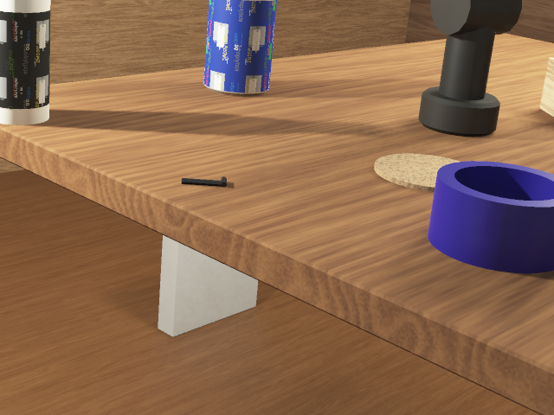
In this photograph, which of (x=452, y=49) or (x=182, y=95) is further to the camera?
(x=182, y=95)

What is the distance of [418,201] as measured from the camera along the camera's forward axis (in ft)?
2.568

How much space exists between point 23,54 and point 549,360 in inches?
21.41

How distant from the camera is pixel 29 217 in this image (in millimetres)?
2976

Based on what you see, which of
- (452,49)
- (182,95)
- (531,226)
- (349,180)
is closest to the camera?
(531,226)

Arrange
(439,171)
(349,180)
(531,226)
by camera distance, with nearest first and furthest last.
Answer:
1. (531,226)
2. (439,171)
3. (349,180)

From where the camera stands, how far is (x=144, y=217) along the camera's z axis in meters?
0.754

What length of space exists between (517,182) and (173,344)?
166.1cm

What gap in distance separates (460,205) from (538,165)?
0.284 metres

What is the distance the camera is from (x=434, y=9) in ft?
3.236

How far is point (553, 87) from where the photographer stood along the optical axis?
111.4 cm

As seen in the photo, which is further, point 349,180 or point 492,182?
point 349,180

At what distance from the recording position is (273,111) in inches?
40.02

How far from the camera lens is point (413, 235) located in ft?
2.320

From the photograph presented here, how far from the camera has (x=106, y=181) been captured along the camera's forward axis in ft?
2.554

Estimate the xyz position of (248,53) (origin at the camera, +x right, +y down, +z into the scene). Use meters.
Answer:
(-0.031, -0.167, 1.050)

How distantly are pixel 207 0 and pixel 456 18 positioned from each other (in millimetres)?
2849

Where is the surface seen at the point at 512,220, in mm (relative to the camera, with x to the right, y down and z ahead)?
(156, 8, 644)

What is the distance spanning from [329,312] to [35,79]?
0.396 metres

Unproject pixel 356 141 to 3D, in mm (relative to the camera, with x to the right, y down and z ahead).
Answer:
(76, -64, 936)

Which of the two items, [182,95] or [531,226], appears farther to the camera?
[182,95]

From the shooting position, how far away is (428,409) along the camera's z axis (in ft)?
6.950

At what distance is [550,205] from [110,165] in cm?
35.4
